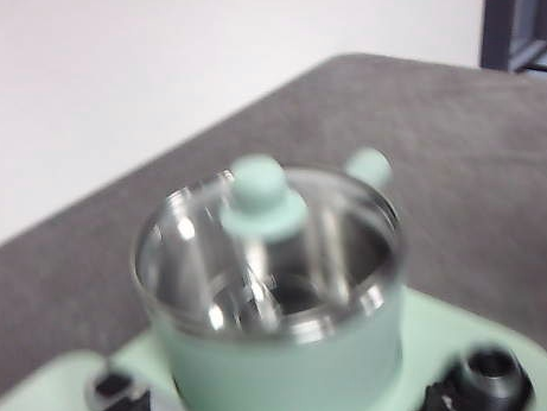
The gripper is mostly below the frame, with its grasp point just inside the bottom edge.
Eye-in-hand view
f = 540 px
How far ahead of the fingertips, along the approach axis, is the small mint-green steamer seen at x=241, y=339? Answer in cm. About 13.0 cm.
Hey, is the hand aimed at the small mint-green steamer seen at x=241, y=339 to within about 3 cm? Nope.
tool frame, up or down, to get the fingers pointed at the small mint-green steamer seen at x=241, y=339 Down.
